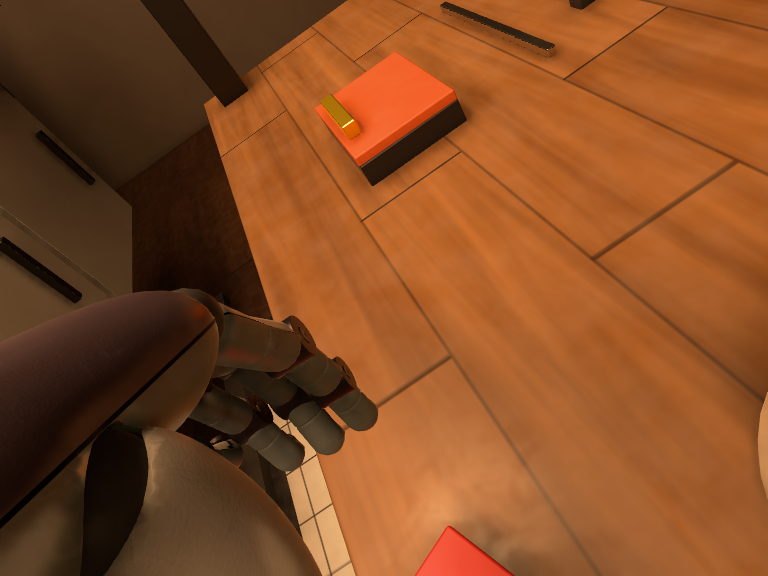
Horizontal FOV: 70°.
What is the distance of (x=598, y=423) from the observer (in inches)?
12.38

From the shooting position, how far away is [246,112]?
2.872 ft

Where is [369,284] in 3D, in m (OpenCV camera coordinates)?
(-0.013, -0.003, 0.481)

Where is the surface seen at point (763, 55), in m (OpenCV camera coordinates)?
(0.298, -0.182, 0.431)

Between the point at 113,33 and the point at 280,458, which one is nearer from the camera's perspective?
the point at 280,458

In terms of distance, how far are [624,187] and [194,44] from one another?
0.728m

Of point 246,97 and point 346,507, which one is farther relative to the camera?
point 246,97

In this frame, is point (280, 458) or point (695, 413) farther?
point (695, 413)

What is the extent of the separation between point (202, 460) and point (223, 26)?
3569 mm

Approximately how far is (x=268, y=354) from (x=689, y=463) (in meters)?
0.236

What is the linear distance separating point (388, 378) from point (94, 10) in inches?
130.99

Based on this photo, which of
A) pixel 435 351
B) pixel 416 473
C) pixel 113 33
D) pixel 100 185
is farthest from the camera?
pixel 113 33

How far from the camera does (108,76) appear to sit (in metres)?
3.116

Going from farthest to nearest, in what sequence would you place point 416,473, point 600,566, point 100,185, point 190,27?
point 100,185, point 190,27, point 416,473, point 600,566

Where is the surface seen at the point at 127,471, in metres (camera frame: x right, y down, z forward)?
(-0.035, 0.025, 0.075)

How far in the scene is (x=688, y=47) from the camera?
0.478m

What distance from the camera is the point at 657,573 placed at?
25.9 centimetres

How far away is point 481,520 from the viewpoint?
0.311 meters

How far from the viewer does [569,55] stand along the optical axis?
1.821 feet

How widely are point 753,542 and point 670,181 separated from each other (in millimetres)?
246

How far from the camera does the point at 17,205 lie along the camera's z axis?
1.162 m

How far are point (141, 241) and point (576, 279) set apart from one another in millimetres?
2817

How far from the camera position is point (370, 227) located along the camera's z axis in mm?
532
